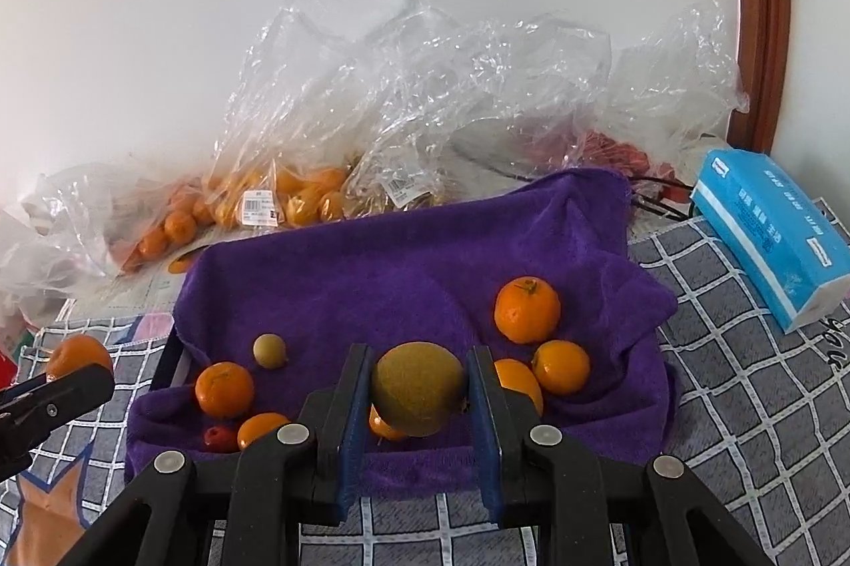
Of the yellow-green round fruit near (x=417, y=383) and the blue tissue pack, is the blue tissue pack the one that isn't nearer the camera?
1) yes 2) no

1

Suppose the yellow-green round fruit near (x=417, y=383) gets carried past the blue tissue pack to its far side. Would it go right or left across the image?
1) right 2) left

1

Imagine wiping the image blank with a sideways stroke beginning at the right border. Does the blue tissue pack vanish ahead of the centre point?
1) no 2) yes

2

